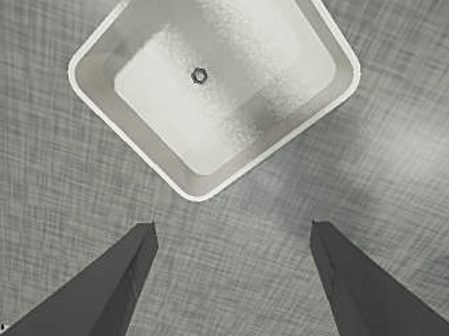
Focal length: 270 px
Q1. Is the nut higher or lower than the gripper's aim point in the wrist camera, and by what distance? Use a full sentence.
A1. In the wrist camera image, the vertical offset of the nut from the gripper's pointing line is 5.0 cm up.

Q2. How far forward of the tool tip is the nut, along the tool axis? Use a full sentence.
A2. Only counting the approach direction, the nut is forward of the fingertip plane by 15.7 cm.

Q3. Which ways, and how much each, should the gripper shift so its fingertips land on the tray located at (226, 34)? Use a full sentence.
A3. The TCP reaches the tray after a tool-frame translation of 0.9 cm left, 8.0 cm up and 16.3 cm forward.

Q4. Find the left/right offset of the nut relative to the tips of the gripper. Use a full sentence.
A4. Compared with the fingertips, the nut sits off to the side by 3.1 cm left.

